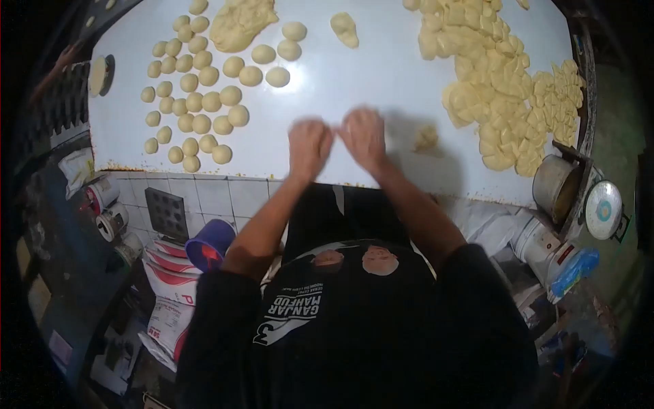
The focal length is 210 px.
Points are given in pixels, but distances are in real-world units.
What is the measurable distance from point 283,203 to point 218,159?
212 mm

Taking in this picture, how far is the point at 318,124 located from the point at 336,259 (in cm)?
26.5

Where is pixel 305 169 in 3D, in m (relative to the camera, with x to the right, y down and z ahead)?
(-0.058, -0.066, 0.428)

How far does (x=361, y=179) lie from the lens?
0.511 metres

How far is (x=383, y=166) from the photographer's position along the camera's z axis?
420 mm

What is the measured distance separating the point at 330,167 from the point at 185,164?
1.286 feet

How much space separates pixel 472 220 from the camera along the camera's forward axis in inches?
32.78

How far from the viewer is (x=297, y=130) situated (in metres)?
0.413

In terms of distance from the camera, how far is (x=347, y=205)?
1060 mm

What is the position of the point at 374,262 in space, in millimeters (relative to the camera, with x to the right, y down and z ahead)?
(64, 94, 310)

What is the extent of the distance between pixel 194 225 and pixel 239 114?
1.555 meters

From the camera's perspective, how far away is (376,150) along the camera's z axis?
1.371 ft

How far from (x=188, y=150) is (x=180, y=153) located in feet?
0.135

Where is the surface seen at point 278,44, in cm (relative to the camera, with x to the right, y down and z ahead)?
(-11.8, -33.6, 34.2)

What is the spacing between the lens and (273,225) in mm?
386

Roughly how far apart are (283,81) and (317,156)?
0.597 ft

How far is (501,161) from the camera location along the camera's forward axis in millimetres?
442

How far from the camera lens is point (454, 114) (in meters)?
0.405
